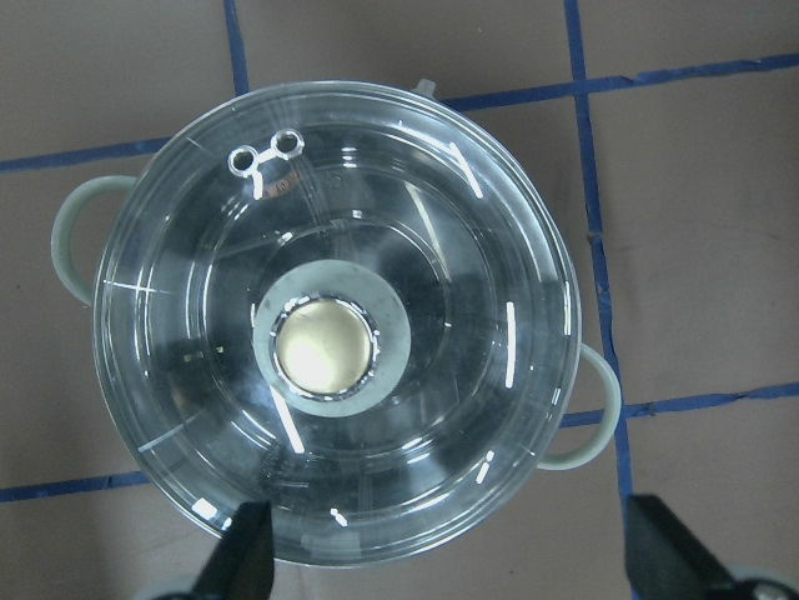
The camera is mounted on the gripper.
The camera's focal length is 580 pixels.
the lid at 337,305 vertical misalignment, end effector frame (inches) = 1.9 up
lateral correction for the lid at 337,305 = left
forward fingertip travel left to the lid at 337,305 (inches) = 3.0
